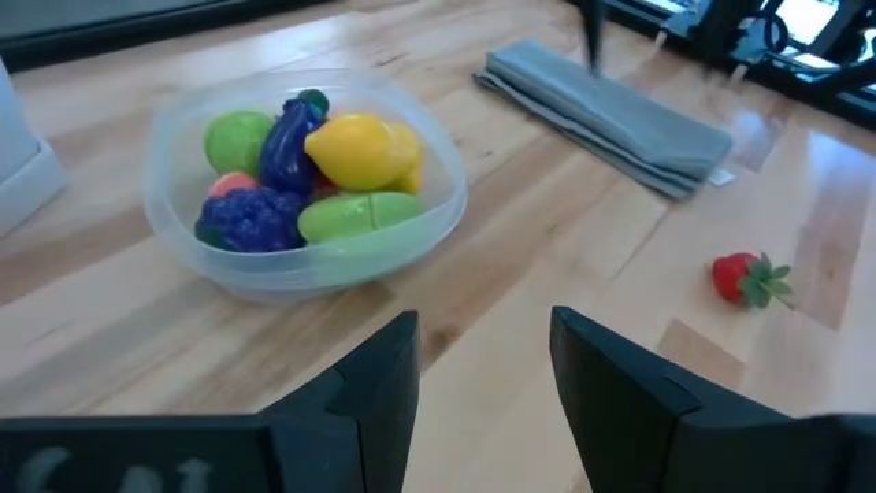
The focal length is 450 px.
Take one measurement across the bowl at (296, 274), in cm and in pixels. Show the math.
Physical size ~ 17.9 cm
Opposite edges: (149, 221), (452, 140)
Apparent size = sqrt((452 - 149)**2 + (221 - 140)**2) = 314 px
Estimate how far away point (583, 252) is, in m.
0.31
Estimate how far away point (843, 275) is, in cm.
33.0
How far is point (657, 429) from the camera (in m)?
0.06
